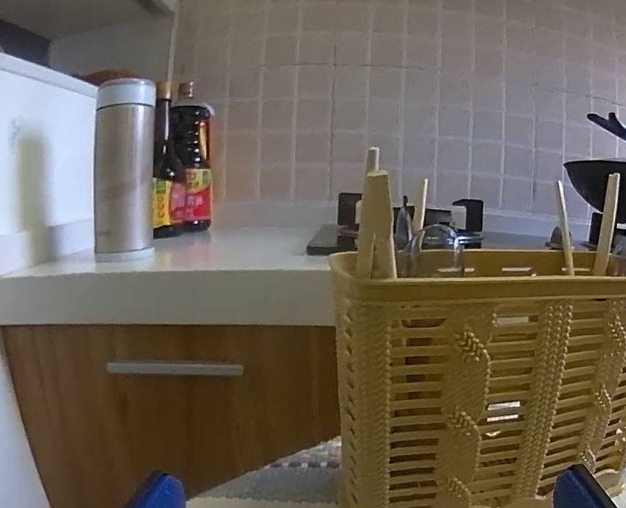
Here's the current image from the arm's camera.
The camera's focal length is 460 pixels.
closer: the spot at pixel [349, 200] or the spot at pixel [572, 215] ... the spot at pixel [349, 200]
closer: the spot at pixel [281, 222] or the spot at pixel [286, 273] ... the spot at pixel [286, 273]
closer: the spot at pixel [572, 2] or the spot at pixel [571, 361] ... the spot at pixel [571, 361]
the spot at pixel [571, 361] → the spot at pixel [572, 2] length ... 107.4 centimeters
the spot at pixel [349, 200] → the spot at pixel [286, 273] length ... 34.0 centimeters
